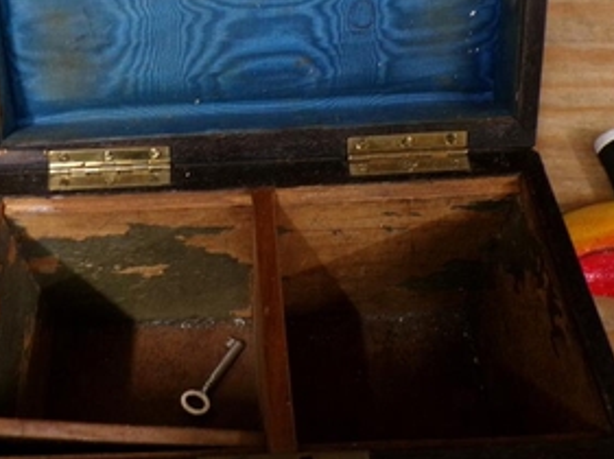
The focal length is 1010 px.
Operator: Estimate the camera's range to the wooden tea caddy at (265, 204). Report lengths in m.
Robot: about 0.365 m
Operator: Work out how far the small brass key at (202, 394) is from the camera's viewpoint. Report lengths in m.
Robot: about 0.393 m
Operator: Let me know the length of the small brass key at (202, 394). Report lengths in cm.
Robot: about 3.5 cm
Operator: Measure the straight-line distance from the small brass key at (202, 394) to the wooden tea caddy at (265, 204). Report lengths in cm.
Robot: about 8.3 cm
